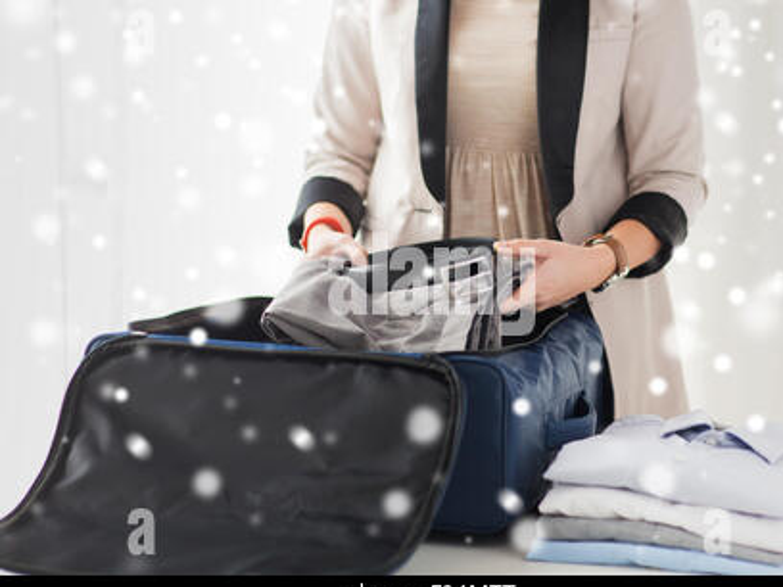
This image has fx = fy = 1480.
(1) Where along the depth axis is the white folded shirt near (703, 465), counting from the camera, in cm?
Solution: 155.9cm
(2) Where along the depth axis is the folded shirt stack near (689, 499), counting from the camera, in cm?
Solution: 154.7cm
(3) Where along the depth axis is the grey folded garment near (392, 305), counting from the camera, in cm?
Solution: 178.6cm
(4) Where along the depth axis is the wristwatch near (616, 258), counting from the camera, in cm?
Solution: 212.2cm
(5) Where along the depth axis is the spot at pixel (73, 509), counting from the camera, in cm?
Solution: 156.7cm
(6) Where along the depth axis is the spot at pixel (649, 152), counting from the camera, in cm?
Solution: 230.0cm
